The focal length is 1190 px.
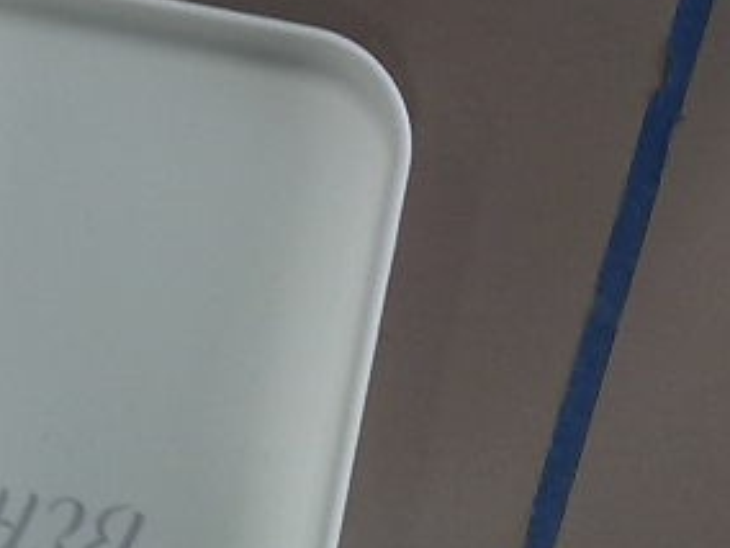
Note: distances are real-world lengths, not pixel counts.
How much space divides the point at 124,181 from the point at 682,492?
194 mm

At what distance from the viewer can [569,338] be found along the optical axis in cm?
36.0

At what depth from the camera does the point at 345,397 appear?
359 mm

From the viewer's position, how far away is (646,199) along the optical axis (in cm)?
35.6

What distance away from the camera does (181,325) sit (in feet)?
1.18

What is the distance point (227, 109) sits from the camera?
0.35 meters

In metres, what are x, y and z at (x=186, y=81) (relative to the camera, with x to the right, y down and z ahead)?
(-0.053, -0.057, 0.353)

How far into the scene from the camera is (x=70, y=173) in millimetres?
356

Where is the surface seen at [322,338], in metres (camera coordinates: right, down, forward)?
(-0.013, 0.019, 0.358)

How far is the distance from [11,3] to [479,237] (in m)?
0.15

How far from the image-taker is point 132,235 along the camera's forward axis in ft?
1.17

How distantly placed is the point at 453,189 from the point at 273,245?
2.23 inches

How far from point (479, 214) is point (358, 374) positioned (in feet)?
0.20

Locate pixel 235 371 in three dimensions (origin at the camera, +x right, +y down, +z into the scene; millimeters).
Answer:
(-39, 29, 360)

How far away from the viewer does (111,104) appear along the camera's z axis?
0.35 meters

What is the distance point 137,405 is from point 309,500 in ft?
0.19

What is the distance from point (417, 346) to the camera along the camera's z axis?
0.36m

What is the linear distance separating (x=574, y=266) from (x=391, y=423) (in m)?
0.07
